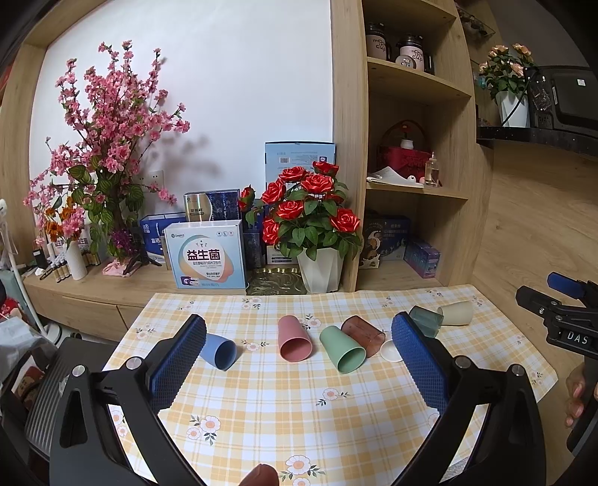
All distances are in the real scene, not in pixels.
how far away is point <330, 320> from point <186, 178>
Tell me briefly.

The Euclidean distance from point <186, 178> to point <330, 320> measures 0.836 meters.

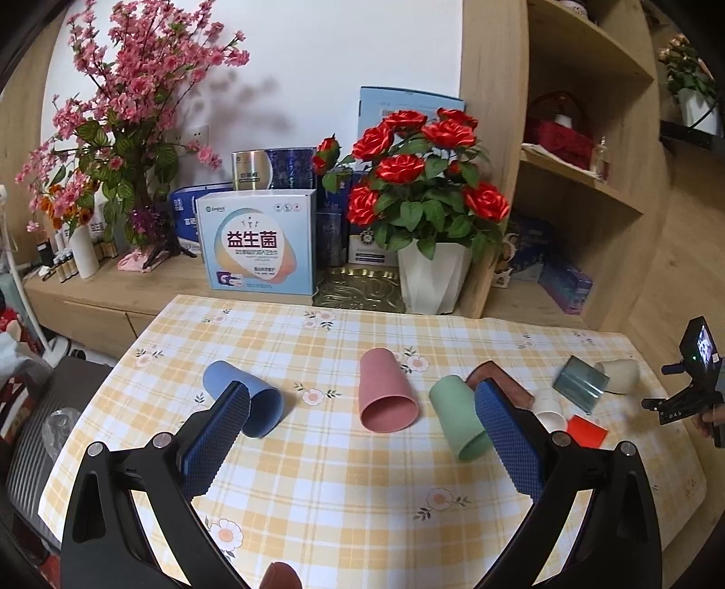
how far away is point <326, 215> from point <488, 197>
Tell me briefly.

The Euclidean distance from point <488, 197> to point <326, 215> measures 0.413 meters.

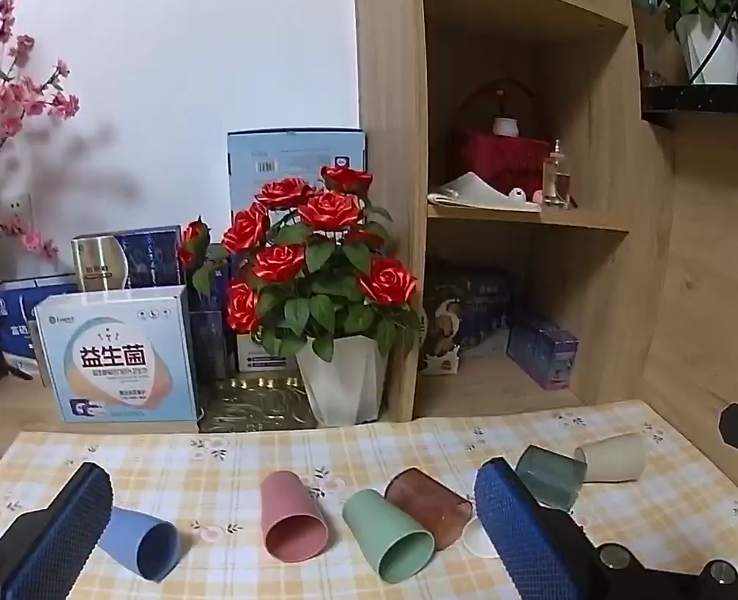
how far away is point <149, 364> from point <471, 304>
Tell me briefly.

The Euclidean distance from point <471, 304> to point <149, 364> measures 0.684 meters.

